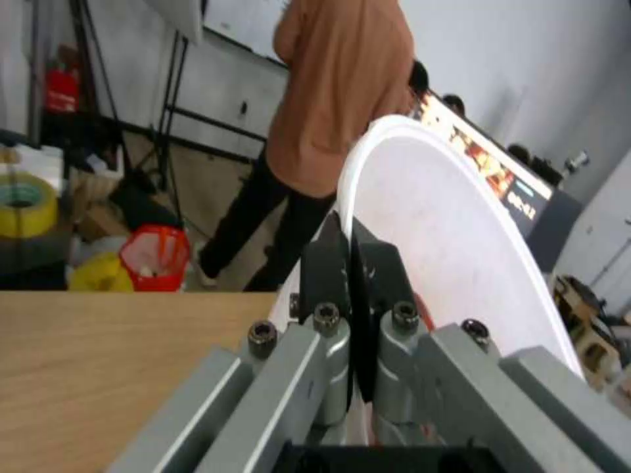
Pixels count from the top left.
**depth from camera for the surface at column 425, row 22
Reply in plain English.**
The range from the camera to the surface at column 425, row 22 is 10.5 feet.

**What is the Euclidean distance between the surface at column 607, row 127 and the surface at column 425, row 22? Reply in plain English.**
The estimated distance from the surface at column 425, row 22 to the surface at column 607, row 127 is 15.0 feet.

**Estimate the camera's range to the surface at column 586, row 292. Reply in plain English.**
The z-distance from the camera to the surface at column 586, row 292 is 14.2 feet.

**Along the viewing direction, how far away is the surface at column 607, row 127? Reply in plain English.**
The surface at column 607, row 127 lies at roughly 18.0 feet from the camera.

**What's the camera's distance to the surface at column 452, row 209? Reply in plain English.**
The surface at column 452, row 209 is at a depth of 0.7 feet.

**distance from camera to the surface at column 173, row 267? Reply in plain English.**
The range from the camera to the surface at column 173, row 267 is 4.8 feet.

